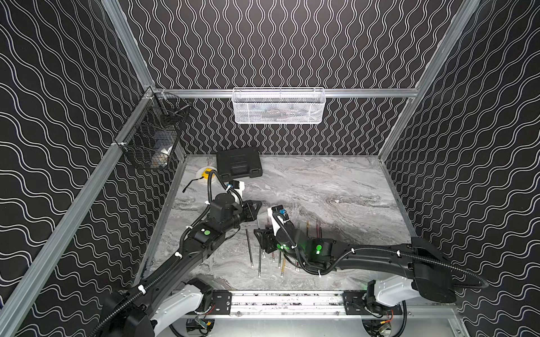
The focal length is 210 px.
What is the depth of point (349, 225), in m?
0.961
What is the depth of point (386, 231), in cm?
94.1
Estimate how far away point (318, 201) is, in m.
1.037
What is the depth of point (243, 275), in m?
0.824
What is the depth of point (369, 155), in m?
1.272
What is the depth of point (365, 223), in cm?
96.2
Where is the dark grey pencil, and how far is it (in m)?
(249, 245), 0.891 m
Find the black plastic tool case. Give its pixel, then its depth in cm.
(243, 162), 114.1 cm
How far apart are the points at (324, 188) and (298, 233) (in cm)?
58.2
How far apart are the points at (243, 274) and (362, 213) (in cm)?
60.4
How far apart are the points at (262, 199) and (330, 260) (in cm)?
55.8
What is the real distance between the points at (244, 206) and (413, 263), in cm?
46.7
